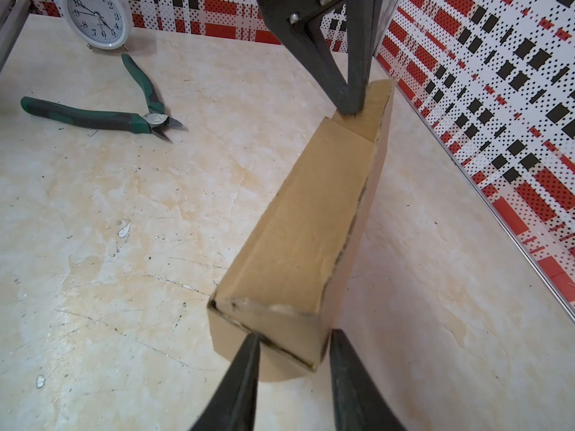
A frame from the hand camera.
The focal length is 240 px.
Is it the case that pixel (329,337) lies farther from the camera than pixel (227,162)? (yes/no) no
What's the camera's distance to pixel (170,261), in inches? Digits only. 10.0
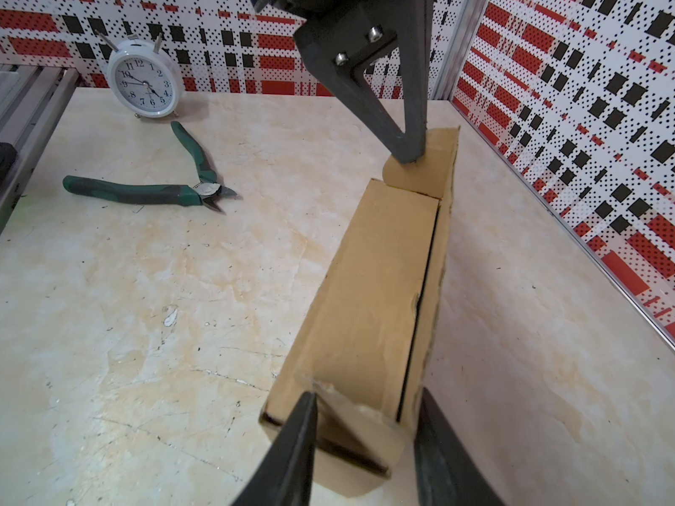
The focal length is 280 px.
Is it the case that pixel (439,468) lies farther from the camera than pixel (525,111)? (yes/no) no
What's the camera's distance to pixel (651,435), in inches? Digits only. 10.1
